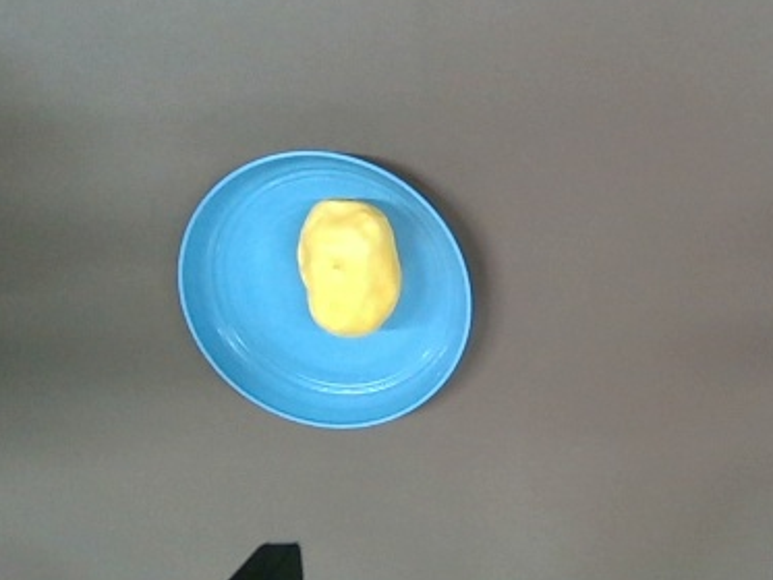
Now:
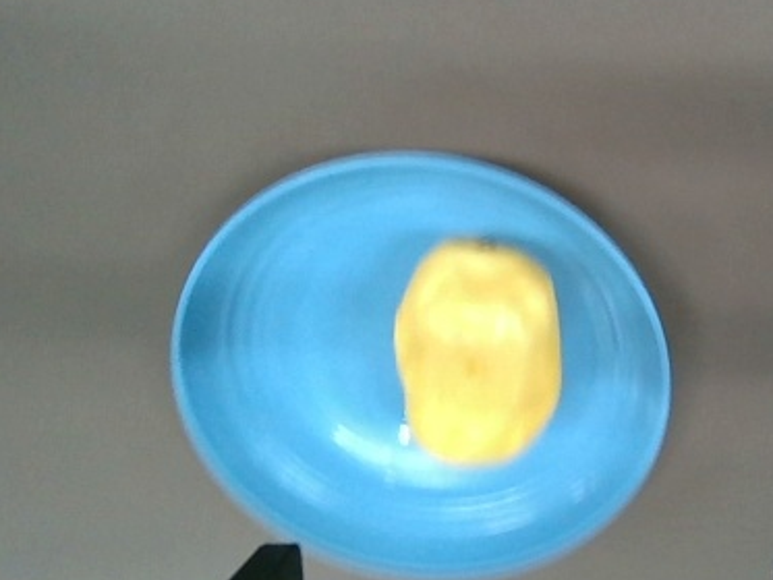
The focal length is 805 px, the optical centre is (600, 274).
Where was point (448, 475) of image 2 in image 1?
[350, 359]
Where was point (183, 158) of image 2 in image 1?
[183, 166]
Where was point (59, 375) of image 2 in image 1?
[116, 306]
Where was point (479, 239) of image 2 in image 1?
[348, 199]
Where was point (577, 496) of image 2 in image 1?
[428, 366]
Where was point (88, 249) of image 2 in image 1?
[132, 224]
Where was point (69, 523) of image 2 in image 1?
[123, 407]
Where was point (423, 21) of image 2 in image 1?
[308, 78]
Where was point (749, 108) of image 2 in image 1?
[496, 112]
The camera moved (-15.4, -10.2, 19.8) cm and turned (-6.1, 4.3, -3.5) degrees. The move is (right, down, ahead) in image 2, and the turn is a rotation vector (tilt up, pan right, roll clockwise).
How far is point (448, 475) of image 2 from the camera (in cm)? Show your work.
In image 1: (350, 359)
Lens distortion: small
With the camera's turn undone = (350, 359) rotated by (6.1, -4.3, 3.5) degrees = (281, 257)
Shift in y = 257 - 475 = -218 px
Pixels from centre = 257 - 274 = -17 px
Depth = (focal length * move down - pixels from centre * move ahead) / shift = (805 * (-10.2) - (-17) * 19.8) / (-218) = (-8211 - (-336.6)) / (-218) = -7874.4 / (-218) = 36.1 cm
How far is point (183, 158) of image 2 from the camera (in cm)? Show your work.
In image 1: (183, 166)
Lens distortion: small
With the camera's turn undone = (183, 166) rotated by (6.1, -4.3, 3.5) degrees = (103, 41)
Shift in y = 41 - 158 = -117 px
Pixels from centre = 41 - 274 = -233 px
Depth = (focal length * move down - pixels from centre * move ahead) / shift = (805 * (-10.2) - (-233) * 19.8) / (-117) = (-8211 - (-4613.4)) / (-117) = -3597.6 / (-117) = 30.7 cm
